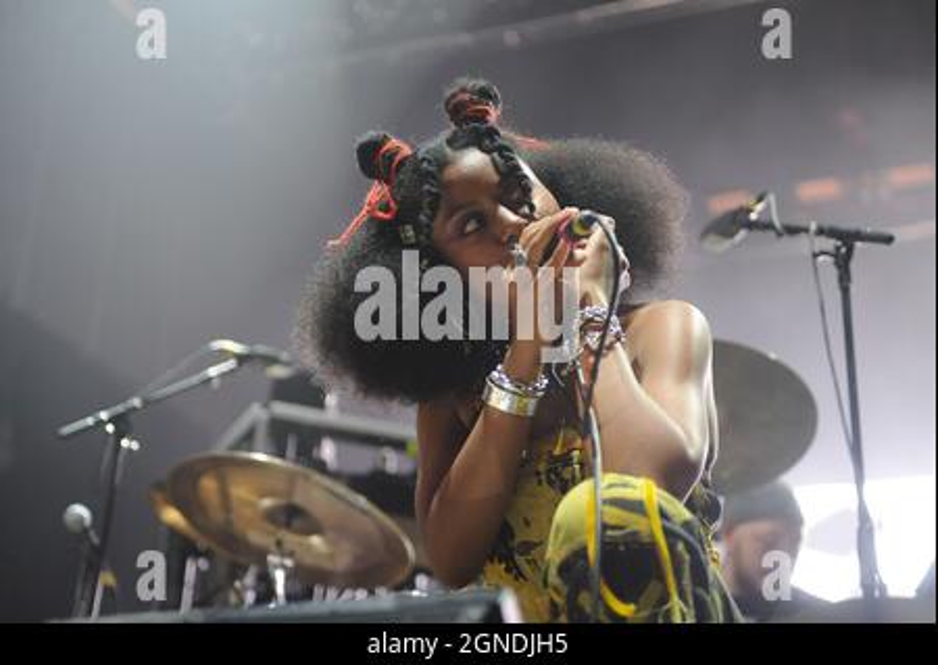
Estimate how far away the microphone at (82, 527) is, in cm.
333.6
